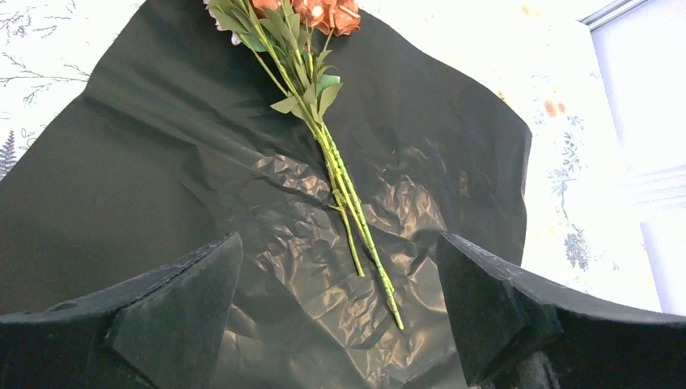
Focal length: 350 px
Only counting the approach direction, the black paper located at (167, 164) is forward of the fingertip plane by 14 cm.
The side of the gripper that the black paper located at (167, 164) is on is the left.
